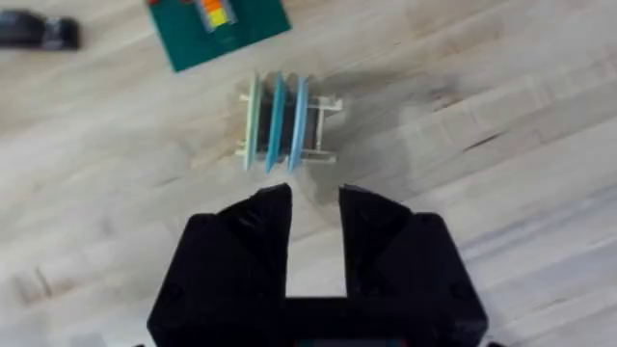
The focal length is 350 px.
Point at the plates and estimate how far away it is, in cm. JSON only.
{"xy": [278, 121], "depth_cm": 34.2}
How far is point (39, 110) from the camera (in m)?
0.459
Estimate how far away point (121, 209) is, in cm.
46.4
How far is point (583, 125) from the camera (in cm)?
44.0
